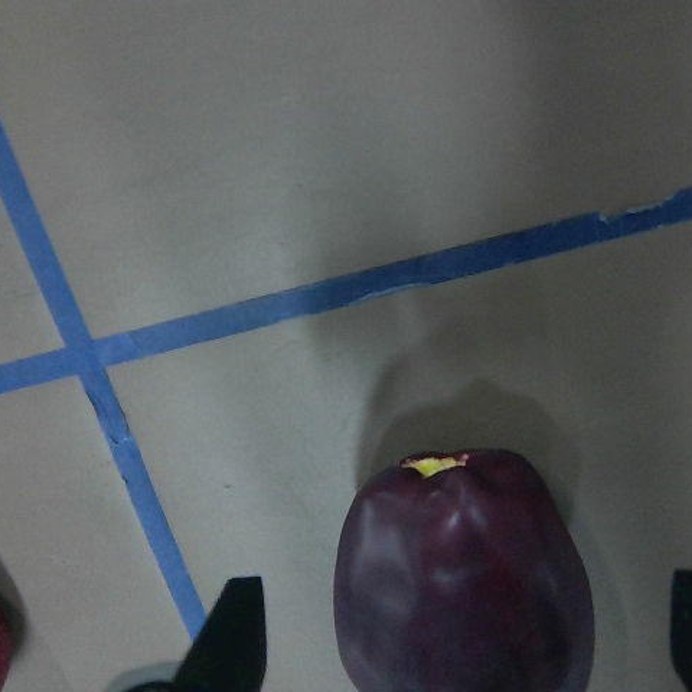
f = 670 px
### Estimate the gripper-frame move that brings the fingertips to the maroon apple located at x=464, y=577.
Right 0.1 centimetres / up 0.1 centimetres / forward 0.3 centimetres.

